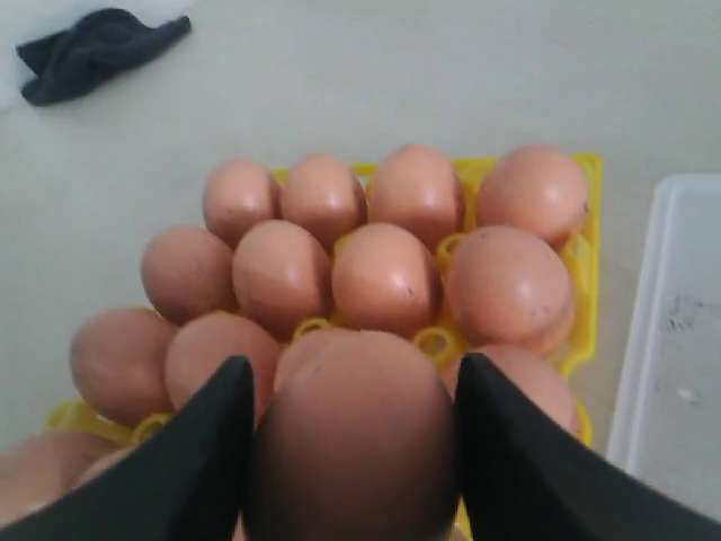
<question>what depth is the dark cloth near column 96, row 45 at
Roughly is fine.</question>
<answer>About 25 inches.</answer>
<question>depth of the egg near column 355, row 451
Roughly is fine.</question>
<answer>About 4 inches.</answer>
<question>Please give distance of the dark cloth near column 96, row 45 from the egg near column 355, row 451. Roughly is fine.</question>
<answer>About 26 inches.</answer>
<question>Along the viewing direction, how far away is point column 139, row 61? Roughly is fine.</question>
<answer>About 26 inches.</answer>
